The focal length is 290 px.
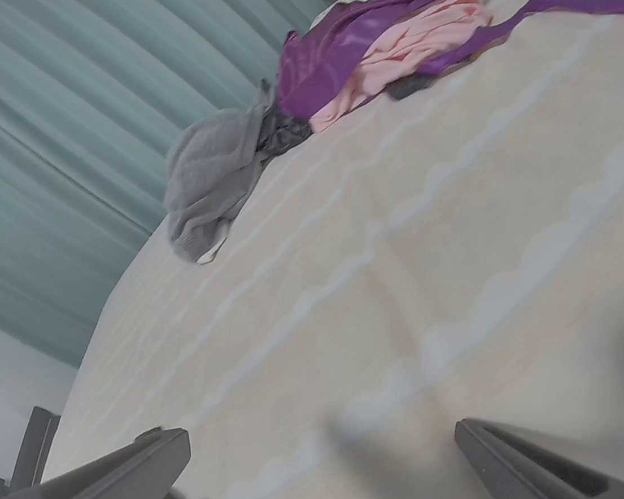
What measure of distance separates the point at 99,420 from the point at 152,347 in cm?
20.2

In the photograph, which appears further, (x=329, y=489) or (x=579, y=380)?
(x=329, y=489)

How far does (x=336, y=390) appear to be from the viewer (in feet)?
0.400

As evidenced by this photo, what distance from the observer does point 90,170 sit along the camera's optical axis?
1.320 meters

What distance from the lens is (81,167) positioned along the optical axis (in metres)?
1.296

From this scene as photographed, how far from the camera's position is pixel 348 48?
285mm

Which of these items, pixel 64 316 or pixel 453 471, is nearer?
pixel 453 471

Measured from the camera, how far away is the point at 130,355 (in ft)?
1.316

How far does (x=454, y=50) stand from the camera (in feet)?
0.710

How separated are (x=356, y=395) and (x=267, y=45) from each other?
155.7cm

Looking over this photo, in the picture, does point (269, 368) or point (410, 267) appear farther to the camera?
point (269, 368)

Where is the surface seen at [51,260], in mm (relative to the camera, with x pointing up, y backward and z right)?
(-18, -1476, -1645)

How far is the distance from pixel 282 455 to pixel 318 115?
35.1 cm

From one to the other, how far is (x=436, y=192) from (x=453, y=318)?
0.077 meters

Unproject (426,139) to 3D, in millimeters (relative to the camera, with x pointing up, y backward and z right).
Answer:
(76, -189, 77)

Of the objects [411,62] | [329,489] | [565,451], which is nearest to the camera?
[565,451]

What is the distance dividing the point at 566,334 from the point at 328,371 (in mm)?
100

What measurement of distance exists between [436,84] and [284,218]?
0.593 feet

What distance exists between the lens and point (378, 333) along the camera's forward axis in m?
0.126

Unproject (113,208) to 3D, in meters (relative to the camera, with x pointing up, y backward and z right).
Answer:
(0.256, -1.448, -1.099)

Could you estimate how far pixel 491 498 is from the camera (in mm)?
58

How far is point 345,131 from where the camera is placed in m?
0.300

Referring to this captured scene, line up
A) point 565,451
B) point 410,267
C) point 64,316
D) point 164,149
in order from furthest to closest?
point 64,316
point 164,149
point 410,267
point 565,451
